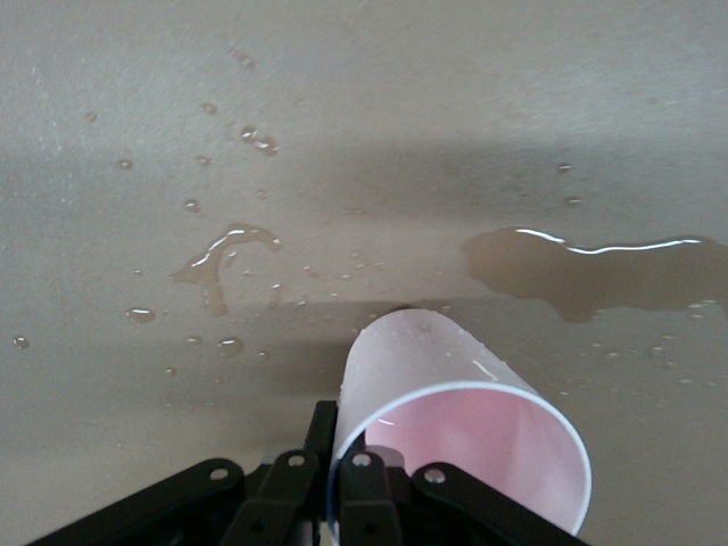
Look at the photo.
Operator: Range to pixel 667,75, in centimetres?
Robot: about 18.3 cm
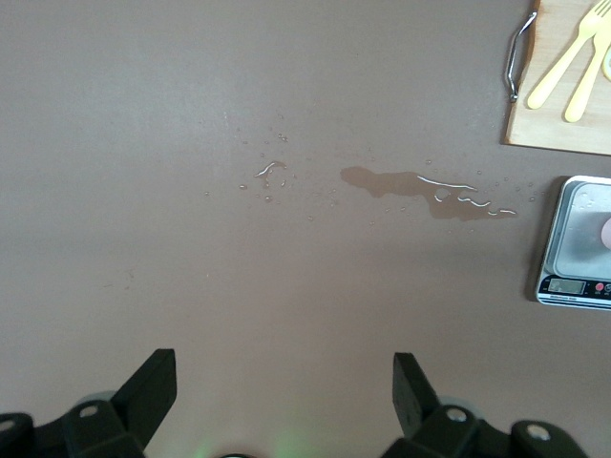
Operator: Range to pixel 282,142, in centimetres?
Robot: about 55.3 cm
